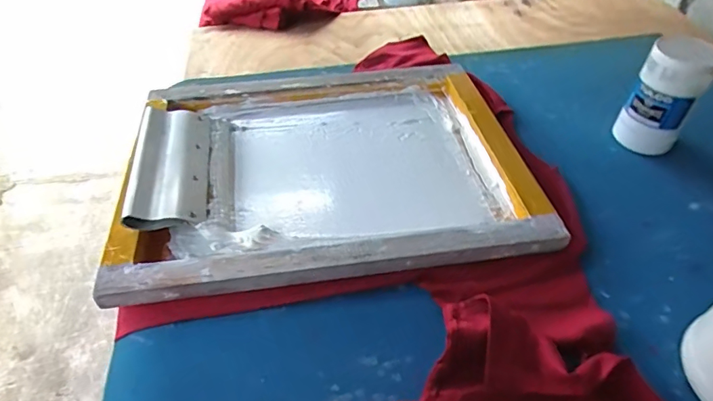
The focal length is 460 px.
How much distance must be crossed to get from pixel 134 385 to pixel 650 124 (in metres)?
0.84

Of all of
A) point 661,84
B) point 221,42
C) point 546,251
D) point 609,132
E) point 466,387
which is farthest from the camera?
point 221,42

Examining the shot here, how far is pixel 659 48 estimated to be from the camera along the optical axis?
28.20 inches

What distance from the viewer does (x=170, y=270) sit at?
1.900 ft

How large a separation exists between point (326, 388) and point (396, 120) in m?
0.51

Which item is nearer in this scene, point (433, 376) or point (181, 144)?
point (433, 376)

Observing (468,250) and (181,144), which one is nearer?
(468,250)

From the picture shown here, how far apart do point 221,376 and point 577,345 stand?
40.0cm

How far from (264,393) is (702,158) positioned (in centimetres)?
80.2

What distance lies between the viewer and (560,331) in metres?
0.54

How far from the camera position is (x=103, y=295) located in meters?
0.56

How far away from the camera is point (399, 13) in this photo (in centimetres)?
122.7

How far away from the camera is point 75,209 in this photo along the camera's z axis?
1.90m

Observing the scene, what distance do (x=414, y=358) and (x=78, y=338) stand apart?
140.5 cm

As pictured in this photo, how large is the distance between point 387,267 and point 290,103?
1.405 feet

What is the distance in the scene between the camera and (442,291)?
0.59m

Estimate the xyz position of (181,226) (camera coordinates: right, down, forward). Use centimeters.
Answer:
(-24.5, 3.6, 64.6)

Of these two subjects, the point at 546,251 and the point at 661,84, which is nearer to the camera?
the point at 546,251

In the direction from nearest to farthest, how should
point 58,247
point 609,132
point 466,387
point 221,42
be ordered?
point 466,387
point 609,132
point 221,42
point 58,247

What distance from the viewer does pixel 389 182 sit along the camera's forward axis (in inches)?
29.52

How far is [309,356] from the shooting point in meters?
0.54

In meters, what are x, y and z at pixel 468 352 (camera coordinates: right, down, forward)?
(0.123, 0.168, 0.517)

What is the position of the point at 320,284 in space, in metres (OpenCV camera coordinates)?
(-0.046, 0.108, 0.599)
